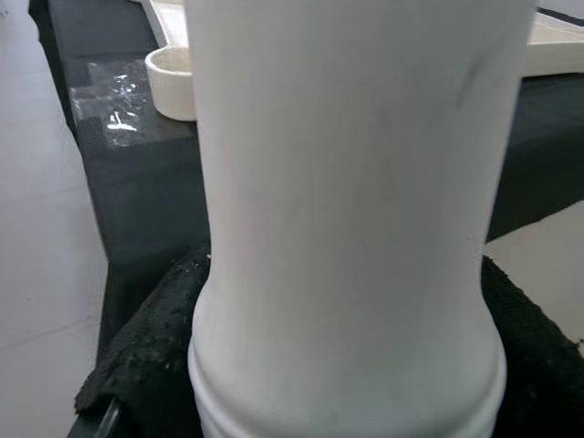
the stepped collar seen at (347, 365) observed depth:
5.6 cm
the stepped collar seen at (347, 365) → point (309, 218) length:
2.3 cm
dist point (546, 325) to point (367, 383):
3.3 cm
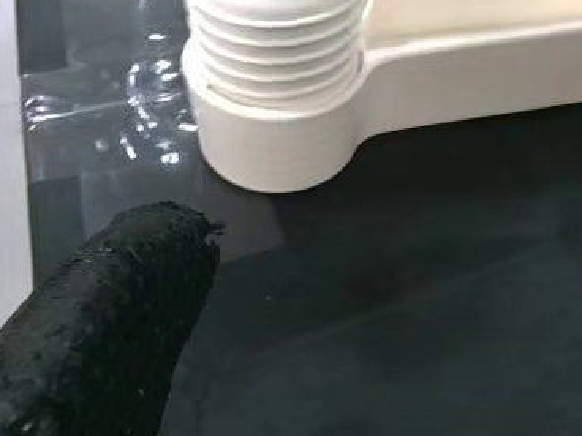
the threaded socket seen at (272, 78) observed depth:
17.1 cm
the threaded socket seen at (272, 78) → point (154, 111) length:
7.9 cm
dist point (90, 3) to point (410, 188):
15.3 cm
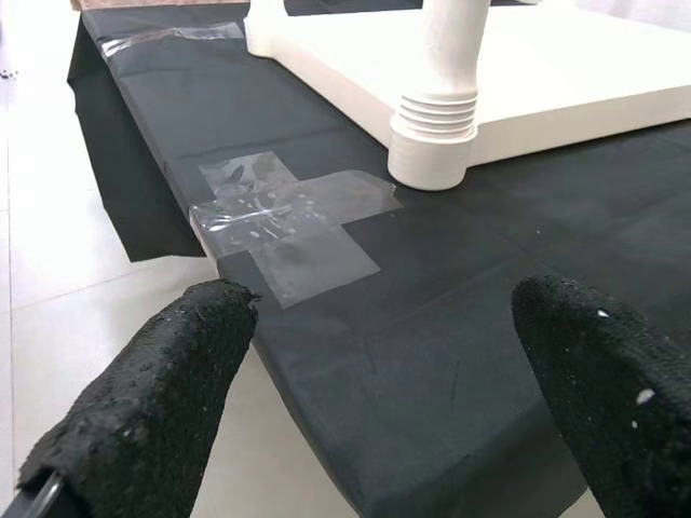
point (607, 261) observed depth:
24.3 cm
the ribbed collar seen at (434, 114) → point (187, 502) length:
23.7 cm
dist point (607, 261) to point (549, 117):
12.8 cm
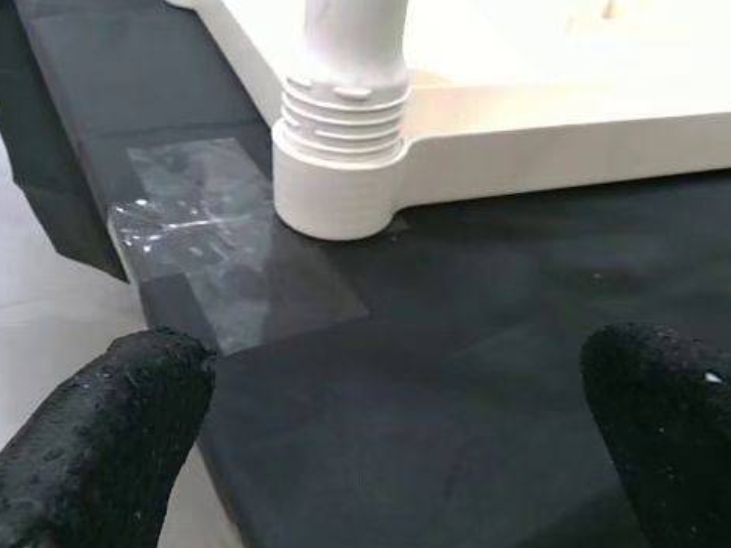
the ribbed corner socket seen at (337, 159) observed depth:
24.0 cm
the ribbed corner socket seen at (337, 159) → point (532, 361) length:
10.2 cm
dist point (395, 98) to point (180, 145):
13.6 cm
